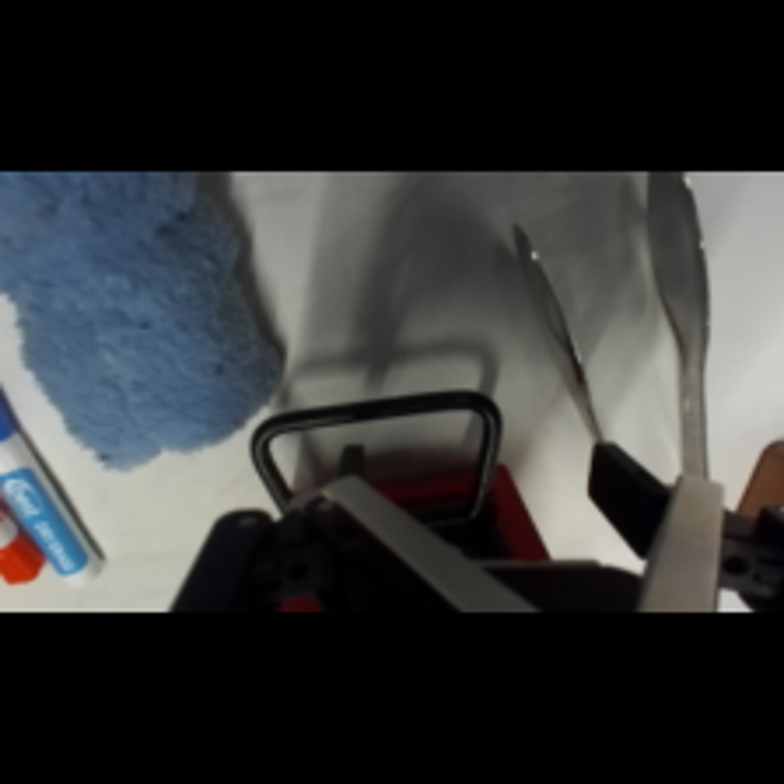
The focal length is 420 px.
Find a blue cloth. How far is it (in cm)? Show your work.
Position in the image: (138, 323)
Edge pixels: (24, 335), (234, 266)
Size in the image = √((234 - 24)² + (335 - 266)²) = 221 px
Physical size ≈ 6.8 cm
Distance = focal length × physical size / size in the image = 420 × 6.8 / 221 = 12.9 cm
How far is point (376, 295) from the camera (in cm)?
17.6
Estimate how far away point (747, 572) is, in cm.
10.1
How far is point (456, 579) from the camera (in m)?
0.076
